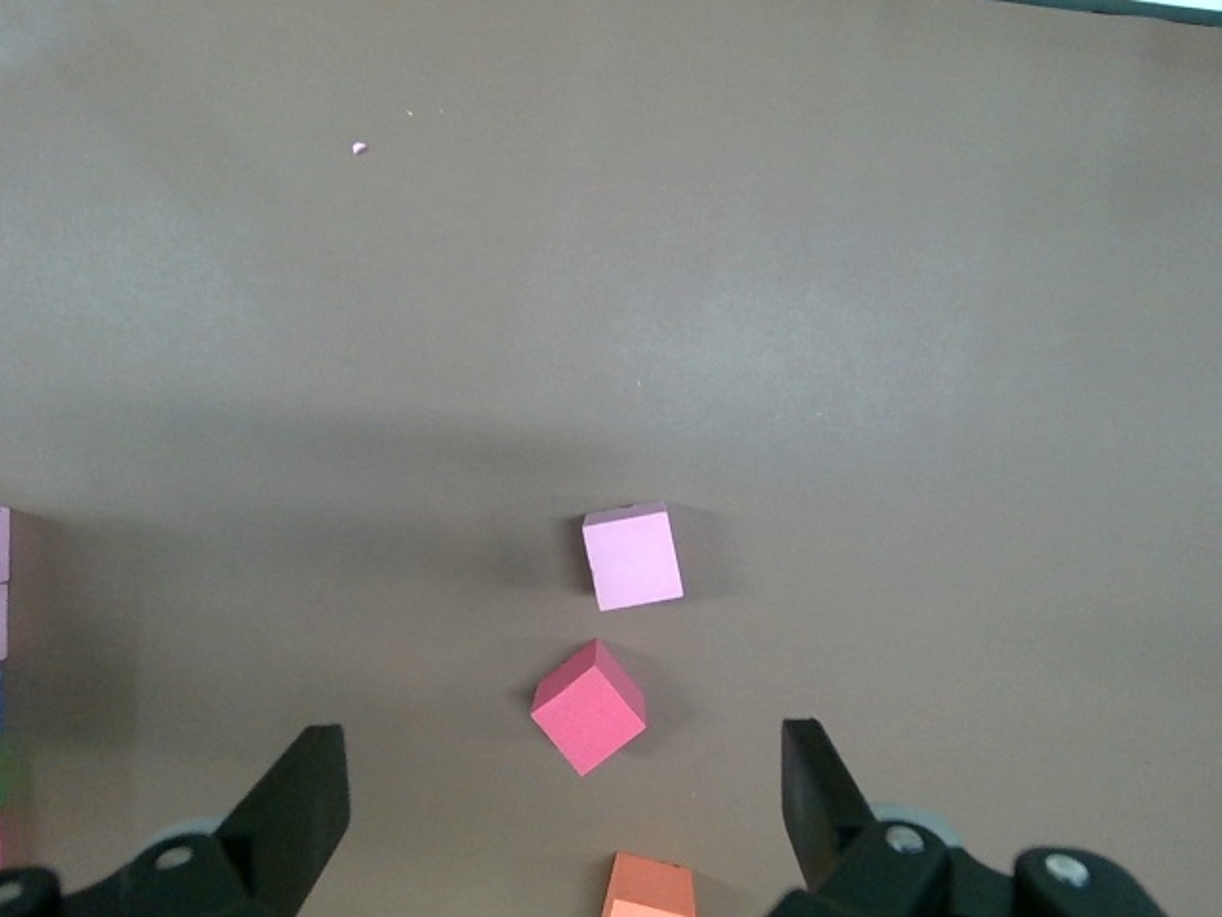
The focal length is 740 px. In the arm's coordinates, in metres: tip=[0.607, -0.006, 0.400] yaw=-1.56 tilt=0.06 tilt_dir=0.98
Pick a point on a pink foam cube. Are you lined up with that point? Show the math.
Pink foam cube: at (631, 543)
Spot straight below the gripper: (621, 495)
Gap right in the picture ≈ 0.008 m
Gap up in the picture ≈ -0.026 m
Picture right, in the arm's axes = (cos(yaw), sin(yaw)) = (cos(-1.56), sin(-1.56)) = (0.011, -1.000)
Picture up, in the arm's axes = (-sin(yaw), cos(yaw)) = (1.000, 0.011)
Move = gap right · picture right + gap up · picture up = 0.008 · (0.011, -1.000) + (-0.026) · (1.000, 0.011) = (-0.026, -0.008) m
Goal = tip + move = (0.607, -0.006) + (-0.026, -0.008) = (0.581, -0.014) m
Distance to move = √((-0.026)² + (-0.008)²) = 0.027 m
Lined up (within 0.02 m)? 0.027 ≥ 0.02, so no
